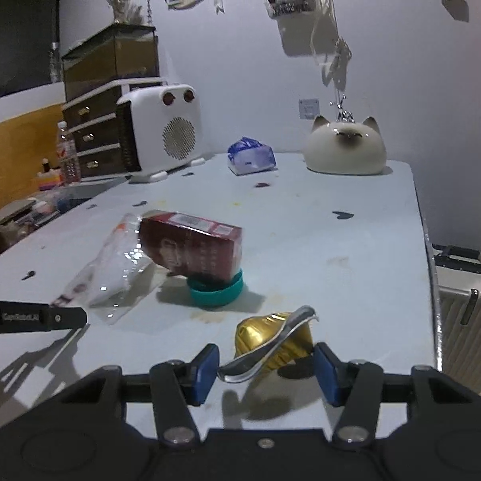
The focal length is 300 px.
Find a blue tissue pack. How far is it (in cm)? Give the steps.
Pixel: (251, 155)
Opposite edges: (227, 158), (273, 151)
Size in the image = √((273 - 227)² + (158 - 151)²) = 47 px
True size ≈ 10.1 cm
Depth = focal length × true size / size in the image = 300 × 10.1 / 47 = 64.5 cm
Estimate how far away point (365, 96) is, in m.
0.628
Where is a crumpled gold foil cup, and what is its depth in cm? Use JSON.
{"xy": [262, 334], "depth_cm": 14.4}
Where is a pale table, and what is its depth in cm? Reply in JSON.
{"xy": [321, 247], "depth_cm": 32.3}
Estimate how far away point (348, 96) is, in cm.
64.5
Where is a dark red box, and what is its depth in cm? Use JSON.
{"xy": [191, 247], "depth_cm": 23.0}
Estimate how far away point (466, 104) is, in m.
0.520
